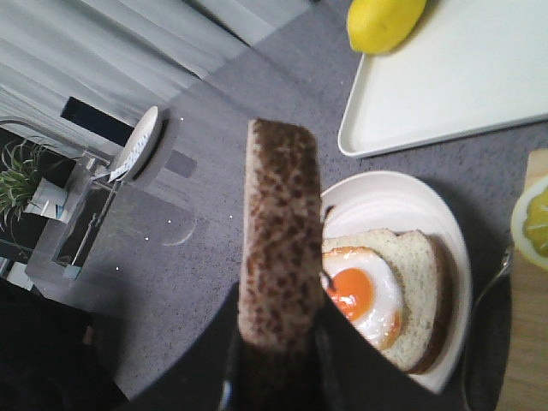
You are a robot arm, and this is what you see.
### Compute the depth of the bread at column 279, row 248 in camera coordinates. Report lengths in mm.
86 mm.

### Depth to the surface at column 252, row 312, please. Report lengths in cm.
8 cm.

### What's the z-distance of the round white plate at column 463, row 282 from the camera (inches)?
9 in.

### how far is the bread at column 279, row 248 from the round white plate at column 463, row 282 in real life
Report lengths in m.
0.19 m.

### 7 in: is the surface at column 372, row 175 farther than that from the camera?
Yes.

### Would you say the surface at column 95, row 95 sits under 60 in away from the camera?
Yes.

